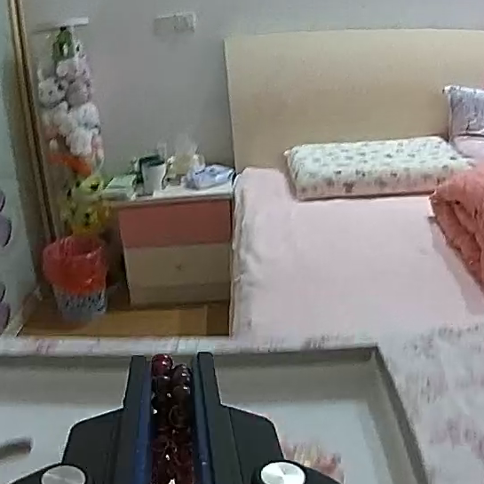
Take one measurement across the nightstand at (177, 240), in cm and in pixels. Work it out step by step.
True span ≈ 47.1 cm
Edge pixels: (172, 187), (184, 303)
Span in the image = √((184 - 172)² + (303 - 187)²) = 117 px
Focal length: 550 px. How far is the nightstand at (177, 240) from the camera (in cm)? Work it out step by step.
Depth = focal length × true span / span in the image = 550 × 47.1 / 117 = 221.4 cm
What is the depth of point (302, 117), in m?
2.19
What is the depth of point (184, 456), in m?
0.12
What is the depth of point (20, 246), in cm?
223.4
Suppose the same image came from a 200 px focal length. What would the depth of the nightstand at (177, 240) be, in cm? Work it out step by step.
Depth = focal length × true span / span in the image = 200 × 47.1 / 117 = 80.5 cm
